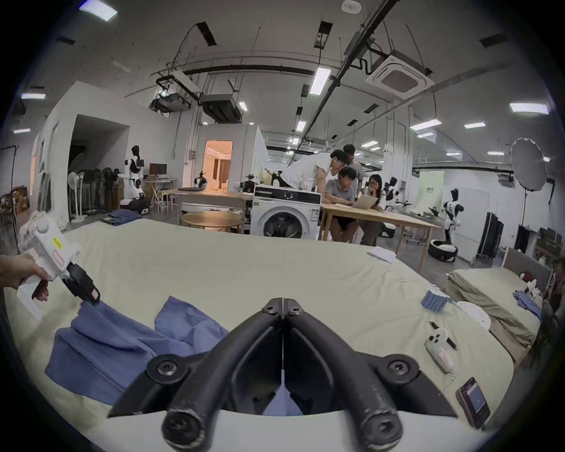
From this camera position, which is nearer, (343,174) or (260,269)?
(260,269)

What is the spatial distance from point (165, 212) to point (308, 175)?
350.9cm

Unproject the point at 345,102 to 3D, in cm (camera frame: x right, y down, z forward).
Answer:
(281.4, -556.8, 586.6)

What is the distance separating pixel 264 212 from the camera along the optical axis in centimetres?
141.4

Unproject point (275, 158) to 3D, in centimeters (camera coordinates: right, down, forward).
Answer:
(-36.9, -344.2, 807.2)

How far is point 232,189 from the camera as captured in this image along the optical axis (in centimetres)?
609.4

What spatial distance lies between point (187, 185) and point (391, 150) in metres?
7.93

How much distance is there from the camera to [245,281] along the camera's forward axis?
1.620ft

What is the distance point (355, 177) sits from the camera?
2.04 meters

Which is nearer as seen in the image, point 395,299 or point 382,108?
point 395,299

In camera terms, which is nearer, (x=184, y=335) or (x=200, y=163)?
(x=184, y=335)

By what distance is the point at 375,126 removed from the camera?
19.479 ft

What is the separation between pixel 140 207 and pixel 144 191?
1.13 meters

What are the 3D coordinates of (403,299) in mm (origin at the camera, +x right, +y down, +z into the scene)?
(418, 255, 447)

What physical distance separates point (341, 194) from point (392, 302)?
1939 mm

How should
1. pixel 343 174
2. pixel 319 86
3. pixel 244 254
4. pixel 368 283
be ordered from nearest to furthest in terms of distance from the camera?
pixel 368 283 < pixel 244 254 < pixel 343 174 < pixel 319 86

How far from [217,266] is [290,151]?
837.4 cm

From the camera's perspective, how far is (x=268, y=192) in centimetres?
137.6

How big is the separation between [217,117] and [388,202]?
602.8cm

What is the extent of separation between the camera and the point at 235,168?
19.390 ft

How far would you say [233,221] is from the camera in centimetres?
175.7

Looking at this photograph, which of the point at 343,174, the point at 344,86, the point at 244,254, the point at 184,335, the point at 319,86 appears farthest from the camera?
the point at 344,86

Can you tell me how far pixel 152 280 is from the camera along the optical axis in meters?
0.38
